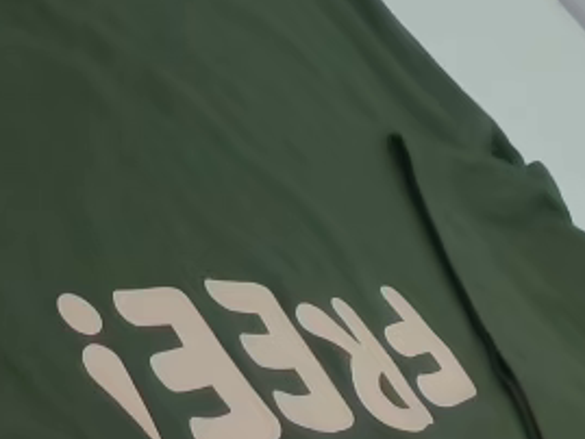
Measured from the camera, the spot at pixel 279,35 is 559 mm away.
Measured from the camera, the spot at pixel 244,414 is 354 mm away.
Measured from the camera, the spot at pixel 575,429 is 476 mm away.
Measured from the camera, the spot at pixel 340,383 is 398 mm away.
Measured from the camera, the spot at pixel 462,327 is 484 mm away.
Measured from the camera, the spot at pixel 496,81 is 733 mm away.
